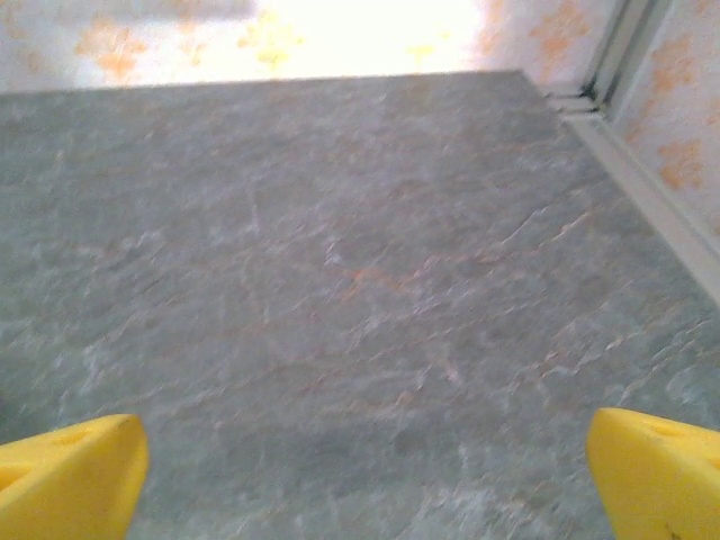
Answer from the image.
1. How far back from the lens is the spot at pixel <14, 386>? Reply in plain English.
Relative to the camera, the spot at pixel <14, 386> sits at a depth of 0.217m.
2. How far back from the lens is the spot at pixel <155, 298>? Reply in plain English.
Relative to the camera, the spot at pixel <155, 298> sits at a depth of 0.255m.
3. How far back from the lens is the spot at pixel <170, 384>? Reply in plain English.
Relative to the camera, the spot at pixel <170, 384> sits at a depth of 0.220m.
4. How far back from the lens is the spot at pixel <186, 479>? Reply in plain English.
Relative to the camera, the spot at pixel <186, 479> sits at a depth of 0.191m.
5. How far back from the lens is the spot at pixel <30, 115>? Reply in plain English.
Relative to the camera, the spot at pixel <30, 115> sits at a depth of 0.383m.
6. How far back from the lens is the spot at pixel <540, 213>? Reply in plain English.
Relative to the camera, the spot at pixel <540, 213> sits at a depth of 0.312m.
